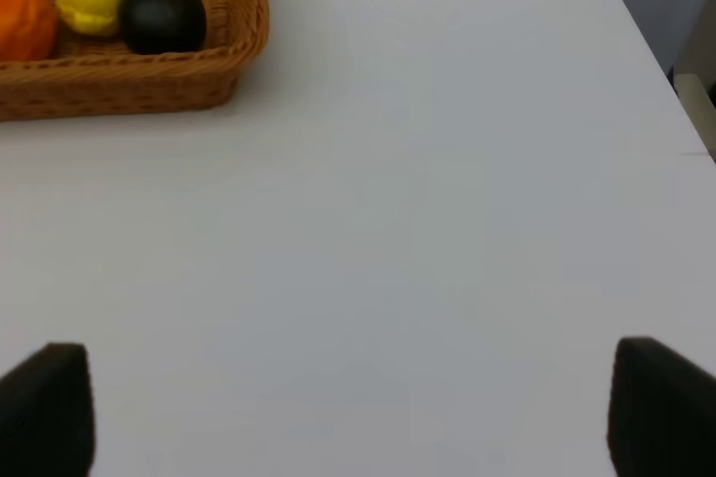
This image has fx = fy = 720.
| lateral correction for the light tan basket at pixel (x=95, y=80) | left: 156 millimeters |
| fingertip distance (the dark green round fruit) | 440 millimeters |
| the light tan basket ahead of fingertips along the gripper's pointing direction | 363 millimeters |
